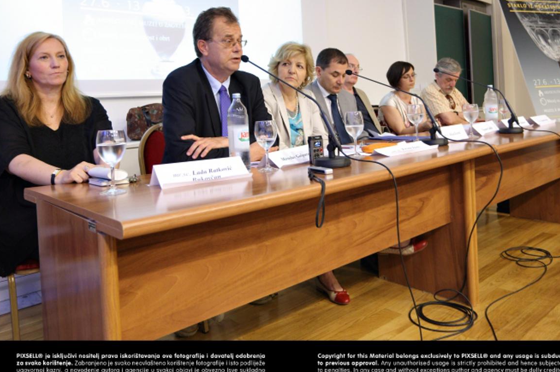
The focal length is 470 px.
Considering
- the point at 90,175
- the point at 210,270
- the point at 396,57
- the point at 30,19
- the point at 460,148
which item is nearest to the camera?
the point at 210,270

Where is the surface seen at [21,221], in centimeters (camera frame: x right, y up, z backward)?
(-87, -12, -160)

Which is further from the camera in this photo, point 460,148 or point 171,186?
point 460,148

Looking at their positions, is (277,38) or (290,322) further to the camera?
(277,38)

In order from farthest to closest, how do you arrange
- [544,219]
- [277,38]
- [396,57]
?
[396,57] > [277,38] > [544,219]

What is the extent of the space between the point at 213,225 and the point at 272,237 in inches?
7.3

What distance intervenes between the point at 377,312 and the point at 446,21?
13.2ft

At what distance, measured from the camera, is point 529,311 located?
1.65 meters

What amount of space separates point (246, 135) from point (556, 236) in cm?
206

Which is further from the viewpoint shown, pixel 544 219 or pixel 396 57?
pixel 396 57

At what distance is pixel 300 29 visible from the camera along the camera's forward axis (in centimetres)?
354

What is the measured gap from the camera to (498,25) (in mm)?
5529

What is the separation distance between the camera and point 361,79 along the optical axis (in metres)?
4.13

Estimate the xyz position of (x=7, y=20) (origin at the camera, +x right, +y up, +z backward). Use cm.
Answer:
(-133, 81, -230)

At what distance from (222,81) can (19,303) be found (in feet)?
4.44

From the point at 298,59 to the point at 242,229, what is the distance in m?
1.53

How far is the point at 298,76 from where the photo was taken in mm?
2445

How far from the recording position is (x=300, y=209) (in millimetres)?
1222

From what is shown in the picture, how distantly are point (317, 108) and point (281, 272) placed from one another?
1.47 metres

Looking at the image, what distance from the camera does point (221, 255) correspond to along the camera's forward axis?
41.8 inches

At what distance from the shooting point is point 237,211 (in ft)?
2.94

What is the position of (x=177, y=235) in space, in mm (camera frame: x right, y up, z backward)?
(-216, -104, -986)

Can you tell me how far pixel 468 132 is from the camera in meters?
2.06
